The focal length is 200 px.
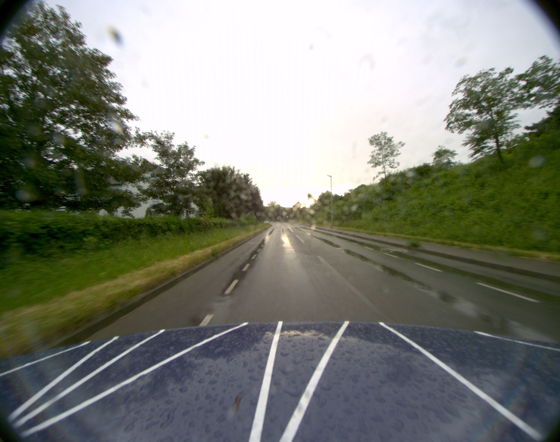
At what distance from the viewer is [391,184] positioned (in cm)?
2311

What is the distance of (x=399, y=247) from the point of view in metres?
9.70

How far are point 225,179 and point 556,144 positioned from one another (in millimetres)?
31100

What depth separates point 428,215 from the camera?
13.9 metres

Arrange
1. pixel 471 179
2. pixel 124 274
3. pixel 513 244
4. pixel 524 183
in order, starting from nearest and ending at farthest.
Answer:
pixel 124 274 → pixel 513 244 → pixel 524 183 → pixel 471 179

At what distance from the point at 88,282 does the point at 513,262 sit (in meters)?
11.7

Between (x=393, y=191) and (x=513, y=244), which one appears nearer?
(x=513, y=244)

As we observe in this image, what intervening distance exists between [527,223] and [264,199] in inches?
2280

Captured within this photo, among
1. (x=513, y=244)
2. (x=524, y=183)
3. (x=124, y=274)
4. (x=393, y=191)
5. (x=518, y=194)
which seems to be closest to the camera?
(x=124, y=274)

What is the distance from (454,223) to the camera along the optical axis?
11.0 metres

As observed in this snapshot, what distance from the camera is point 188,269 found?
19.8 feet

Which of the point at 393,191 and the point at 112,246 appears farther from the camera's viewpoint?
the point at 393,191

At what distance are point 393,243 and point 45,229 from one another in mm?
14374

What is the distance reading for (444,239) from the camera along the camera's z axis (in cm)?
1024

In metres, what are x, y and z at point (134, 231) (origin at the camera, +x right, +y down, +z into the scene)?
(-7.42, 0.43, 9.96)

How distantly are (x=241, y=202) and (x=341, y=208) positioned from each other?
17261mm

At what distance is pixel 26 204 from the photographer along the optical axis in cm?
1096

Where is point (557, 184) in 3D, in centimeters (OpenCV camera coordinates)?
(1253, -175, 891)

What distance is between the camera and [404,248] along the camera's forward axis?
941cm

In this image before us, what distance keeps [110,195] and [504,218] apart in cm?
1918

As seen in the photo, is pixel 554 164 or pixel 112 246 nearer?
pixel 112 246

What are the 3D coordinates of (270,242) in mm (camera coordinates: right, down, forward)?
(-805, 1479, 15090)

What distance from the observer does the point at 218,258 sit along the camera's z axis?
8358mm
